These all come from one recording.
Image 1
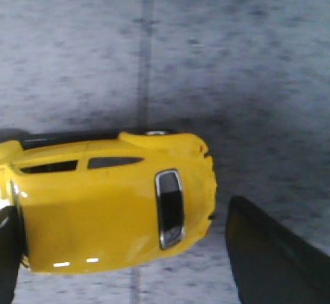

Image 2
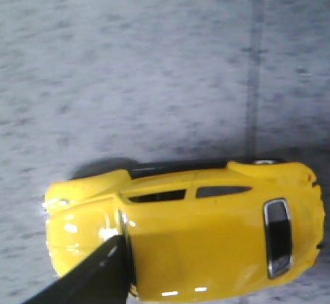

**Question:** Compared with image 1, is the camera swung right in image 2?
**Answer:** no

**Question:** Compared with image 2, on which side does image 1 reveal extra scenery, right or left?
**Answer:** right

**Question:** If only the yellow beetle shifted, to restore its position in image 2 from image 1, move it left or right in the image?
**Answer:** right

